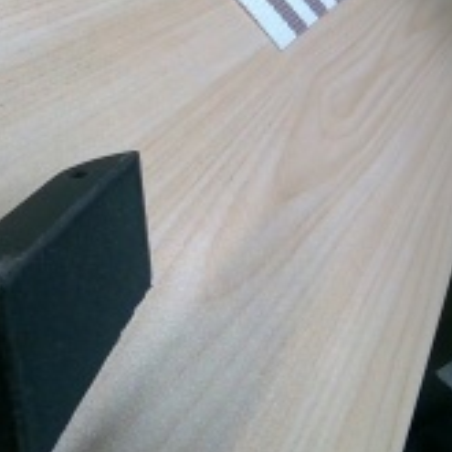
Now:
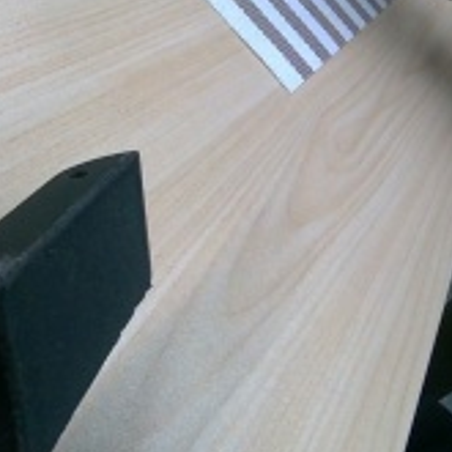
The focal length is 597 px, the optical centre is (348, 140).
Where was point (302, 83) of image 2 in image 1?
[295, 39]
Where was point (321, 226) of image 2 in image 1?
[314, 197]
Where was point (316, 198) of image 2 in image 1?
[308, 167]
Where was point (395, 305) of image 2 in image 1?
[395, 284]
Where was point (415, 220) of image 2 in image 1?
[417, 190]
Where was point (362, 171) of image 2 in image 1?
[361, 137]
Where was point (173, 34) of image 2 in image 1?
out of view
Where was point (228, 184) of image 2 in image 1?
[208, 151]
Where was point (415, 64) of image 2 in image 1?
[419, 22]
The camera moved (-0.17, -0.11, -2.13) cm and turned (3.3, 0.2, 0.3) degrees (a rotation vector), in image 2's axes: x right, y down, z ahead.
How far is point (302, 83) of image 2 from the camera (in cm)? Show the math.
In image 1: (295, 39)
Lens distortion: small
Corrected for the turn = (295, 39) rotated by (-3.3, -0.2, -0.3) degrees = (293, 74)
Disparity in x = 293 - 302 = -9 px, too small to triangulate
Depth by eye ~ 24.3 cm
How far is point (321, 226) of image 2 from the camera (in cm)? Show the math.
In image 1: (314, 197)
Lens distortion: small
Corrected for the turn = (314, 197) rotated by (-3.3, -0.2, -0.3) degrees = (312, 232)
Disparity in x = 312 - 321 = -9 px, too small to triangulate
Depth by eye ~ 20.3 cm
